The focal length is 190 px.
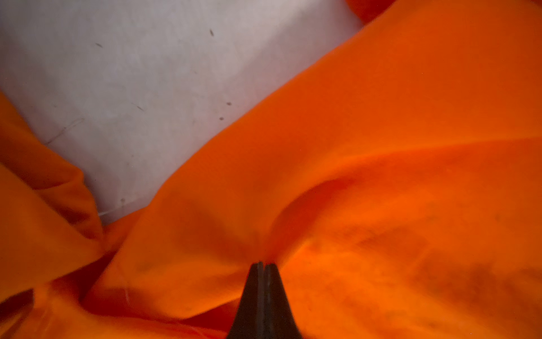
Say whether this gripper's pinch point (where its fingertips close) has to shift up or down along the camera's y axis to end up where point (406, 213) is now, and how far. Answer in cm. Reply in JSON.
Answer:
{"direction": "up", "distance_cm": 3.2}

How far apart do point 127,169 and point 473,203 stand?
0.161 meters

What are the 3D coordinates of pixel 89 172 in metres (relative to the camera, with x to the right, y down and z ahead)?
(-0.092, 0.002, 0.098)

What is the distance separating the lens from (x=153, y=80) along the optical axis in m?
0.085

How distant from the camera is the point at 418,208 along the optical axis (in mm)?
83

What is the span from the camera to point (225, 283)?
0.305ft

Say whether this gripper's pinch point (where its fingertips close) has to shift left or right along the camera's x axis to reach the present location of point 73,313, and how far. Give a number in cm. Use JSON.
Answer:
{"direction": "left", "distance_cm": 8.2}

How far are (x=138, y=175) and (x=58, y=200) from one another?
3.1 cm

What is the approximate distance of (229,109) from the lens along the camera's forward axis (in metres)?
0.088

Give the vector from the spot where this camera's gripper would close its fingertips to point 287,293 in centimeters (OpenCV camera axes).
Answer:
(1.1, 1.4, 0.9)

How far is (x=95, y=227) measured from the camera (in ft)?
0.299

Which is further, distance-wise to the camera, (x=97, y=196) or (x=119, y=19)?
(x=97, y=196)

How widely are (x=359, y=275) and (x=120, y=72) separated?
0.467 feet

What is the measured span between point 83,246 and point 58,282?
2.1 cm

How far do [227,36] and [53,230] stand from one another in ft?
0.332

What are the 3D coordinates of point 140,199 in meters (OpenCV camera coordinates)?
(-0.068, 0.016, 0.102)

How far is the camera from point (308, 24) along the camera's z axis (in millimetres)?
78

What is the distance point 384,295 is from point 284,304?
0.204 ft

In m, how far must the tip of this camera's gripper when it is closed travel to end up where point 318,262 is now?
0.026

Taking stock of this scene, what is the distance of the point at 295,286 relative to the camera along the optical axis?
4.02 inches

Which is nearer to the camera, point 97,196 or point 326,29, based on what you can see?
point 326,29

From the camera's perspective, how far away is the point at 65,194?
8.6 cm

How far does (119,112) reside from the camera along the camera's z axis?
0.089 meters

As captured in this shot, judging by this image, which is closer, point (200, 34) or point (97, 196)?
point (200, 34)

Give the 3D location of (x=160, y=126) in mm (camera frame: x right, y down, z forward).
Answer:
(-51, -18, 91)
